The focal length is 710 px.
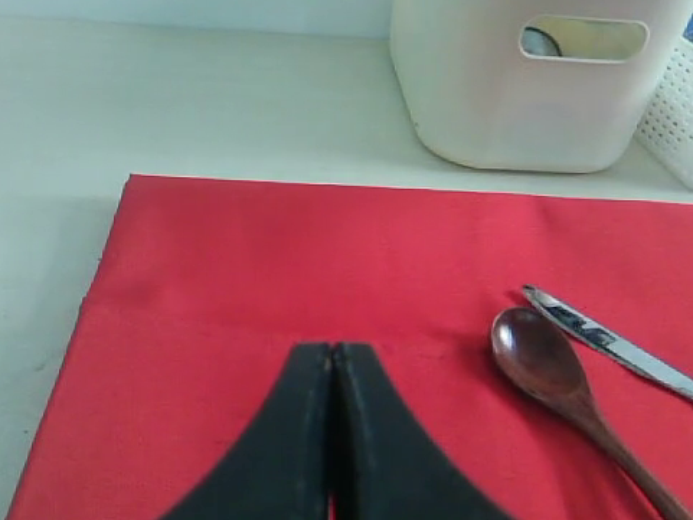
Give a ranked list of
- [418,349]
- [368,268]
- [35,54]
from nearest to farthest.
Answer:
[418,349], [368,268], [35,54]

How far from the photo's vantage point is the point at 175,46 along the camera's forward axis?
23.93 inches

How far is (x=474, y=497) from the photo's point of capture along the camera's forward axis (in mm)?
76

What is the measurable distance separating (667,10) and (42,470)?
39.7 centimetres

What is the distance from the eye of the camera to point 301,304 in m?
0.362

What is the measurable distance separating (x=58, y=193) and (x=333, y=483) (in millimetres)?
379

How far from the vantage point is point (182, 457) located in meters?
0.291

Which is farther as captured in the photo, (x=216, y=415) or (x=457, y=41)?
(x=457, y=41)

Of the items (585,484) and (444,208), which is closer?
(585,484)

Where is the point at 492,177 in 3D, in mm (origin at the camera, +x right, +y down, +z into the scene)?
(102, -58, 497)

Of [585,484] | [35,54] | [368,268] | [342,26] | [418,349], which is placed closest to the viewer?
[585,484]

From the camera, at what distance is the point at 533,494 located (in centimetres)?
29.7

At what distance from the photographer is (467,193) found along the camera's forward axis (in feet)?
1.469

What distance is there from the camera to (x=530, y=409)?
0.329 meters

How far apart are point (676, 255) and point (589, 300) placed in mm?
77

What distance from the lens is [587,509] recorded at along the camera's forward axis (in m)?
0.296

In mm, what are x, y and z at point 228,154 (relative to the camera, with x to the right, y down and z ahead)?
(-82, -73, 487)

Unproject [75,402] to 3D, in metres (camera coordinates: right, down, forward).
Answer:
(-0.114, 0.060, 0.303)

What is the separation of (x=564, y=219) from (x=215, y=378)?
240 millimetres

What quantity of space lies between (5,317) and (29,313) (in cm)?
1.1

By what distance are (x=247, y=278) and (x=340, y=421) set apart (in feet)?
0.919

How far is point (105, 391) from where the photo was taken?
0.310 m

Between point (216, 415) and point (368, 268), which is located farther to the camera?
point (368, 268)
